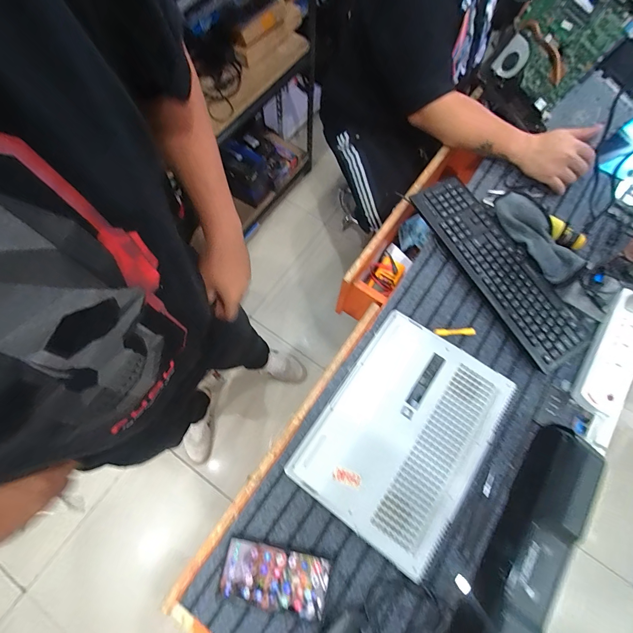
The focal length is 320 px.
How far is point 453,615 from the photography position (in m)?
0.48

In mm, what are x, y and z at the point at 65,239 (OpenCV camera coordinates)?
(-143, -44, 183)

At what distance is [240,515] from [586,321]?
740mm

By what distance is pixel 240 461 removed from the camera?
124.9cm

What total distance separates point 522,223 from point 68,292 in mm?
791

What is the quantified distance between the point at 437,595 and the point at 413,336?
0.41 m

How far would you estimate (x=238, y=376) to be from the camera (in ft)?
4.49

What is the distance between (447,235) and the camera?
0.68 m

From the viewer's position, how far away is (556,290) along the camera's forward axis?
2.158 feet

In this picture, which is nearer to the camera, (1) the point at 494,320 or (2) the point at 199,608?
(2) the point at 199,608

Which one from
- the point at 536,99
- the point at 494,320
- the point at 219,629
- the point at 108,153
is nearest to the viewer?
the point at 108,153

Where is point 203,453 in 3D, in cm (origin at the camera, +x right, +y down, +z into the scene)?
(-43.9, 53.3, 124.3)

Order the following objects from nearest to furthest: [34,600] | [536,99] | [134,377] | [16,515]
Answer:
[134,377]
[16,515]
[536,99]
[34,600]

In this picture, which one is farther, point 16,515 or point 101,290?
point 16,515

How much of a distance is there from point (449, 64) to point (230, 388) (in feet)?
4.19

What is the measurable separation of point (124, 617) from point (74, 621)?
0.17m

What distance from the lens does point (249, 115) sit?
152.1 centimetres

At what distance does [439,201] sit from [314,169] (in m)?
1.13

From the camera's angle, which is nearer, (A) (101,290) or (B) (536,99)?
(A) (101,290)

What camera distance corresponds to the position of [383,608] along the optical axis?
1.590ft

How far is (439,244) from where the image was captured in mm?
684

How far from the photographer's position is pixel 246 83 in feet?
3.61

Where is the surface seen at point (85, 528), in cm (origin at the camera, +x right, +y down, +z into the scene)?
(-88.6, 81.6, 122.8)
